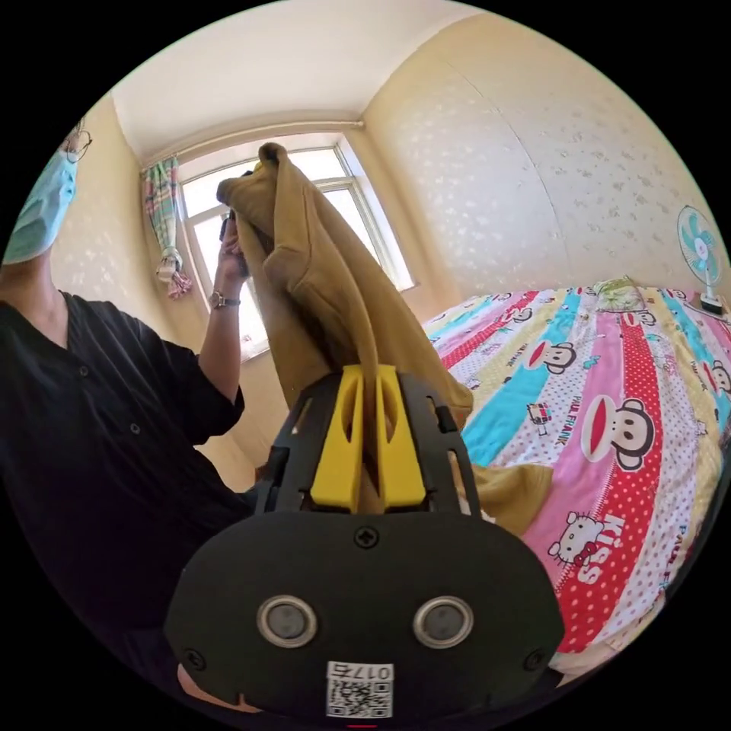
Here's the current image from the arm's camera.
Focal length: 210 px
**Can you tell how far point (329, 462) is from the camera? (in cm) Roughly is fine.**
7

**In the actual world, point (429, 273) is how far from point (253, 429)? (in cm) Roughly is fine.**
222

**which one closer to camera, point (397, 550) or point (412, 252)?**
point (397, 550)

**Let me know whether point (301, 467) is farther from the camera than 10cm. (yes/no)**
no

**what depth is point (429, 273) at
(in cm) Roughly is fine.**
198

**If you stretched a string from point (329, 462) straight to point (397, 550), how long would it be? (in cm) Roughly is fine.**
4

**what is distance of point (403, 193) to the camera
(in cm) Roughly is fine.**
168

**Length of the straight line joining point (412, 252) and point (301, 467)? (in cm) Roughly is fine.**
226

